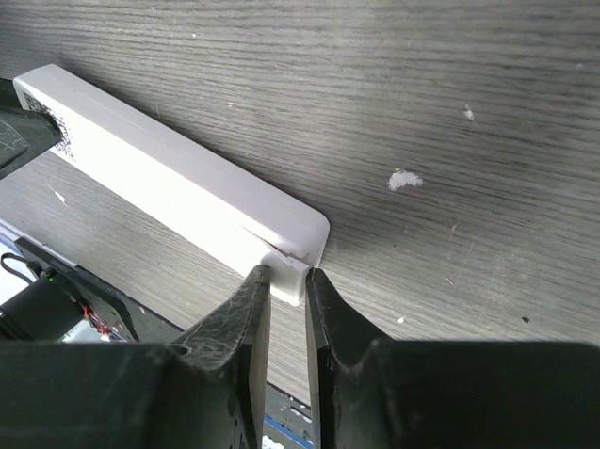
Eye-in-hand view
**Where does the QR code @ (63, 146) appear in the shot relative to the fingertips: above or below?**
above

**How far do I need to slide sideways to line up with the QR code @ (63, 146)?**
10.3 centimetres to the left

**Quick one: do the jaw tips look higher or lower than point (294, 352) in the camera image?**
higher

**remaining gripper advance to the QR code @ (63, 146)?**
6.3 centimetres

